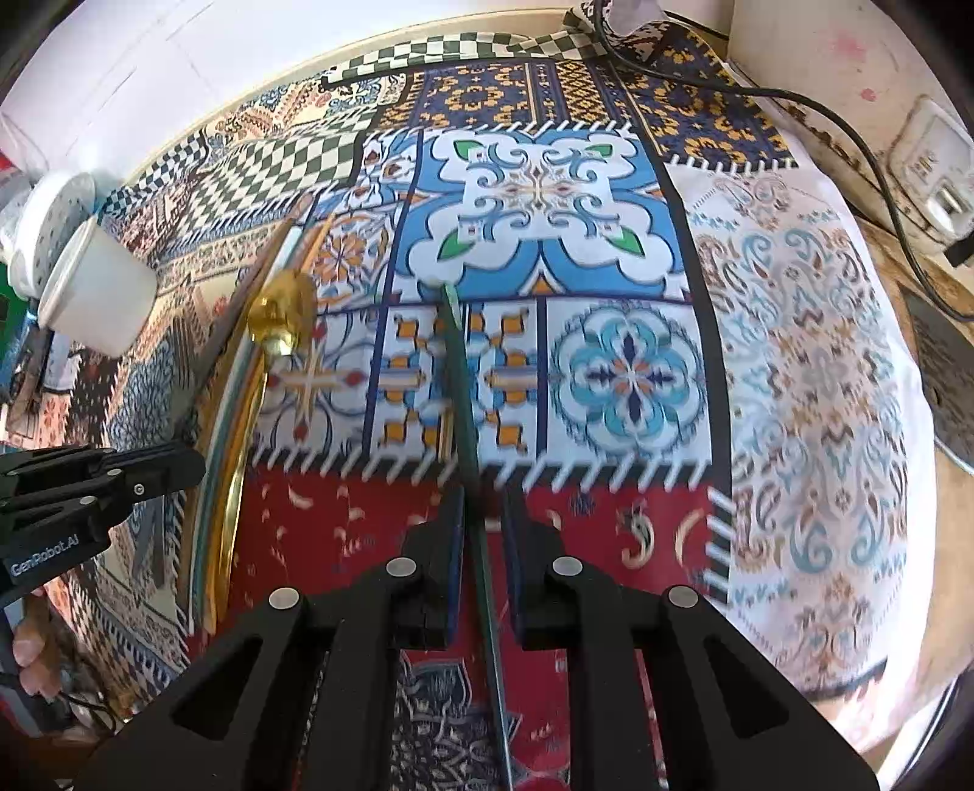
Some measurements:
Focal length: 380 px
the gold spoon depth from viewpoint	156 millimeters
